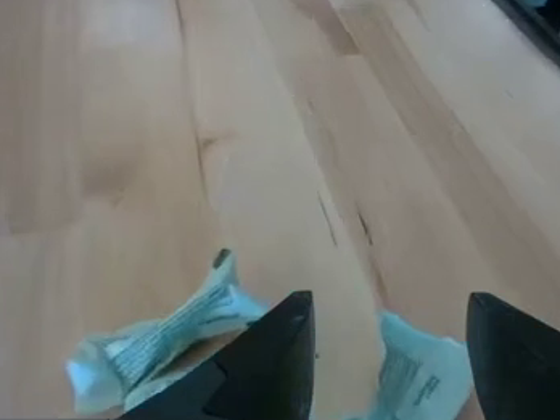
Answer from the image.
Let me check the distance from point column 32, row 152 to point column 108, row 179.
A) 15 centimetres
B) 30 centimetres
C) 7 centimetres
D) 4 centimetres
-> D
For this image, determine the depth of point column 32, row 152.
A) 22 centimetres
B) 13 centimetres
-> A
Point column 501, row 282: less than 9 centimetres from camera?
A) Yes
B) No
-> B
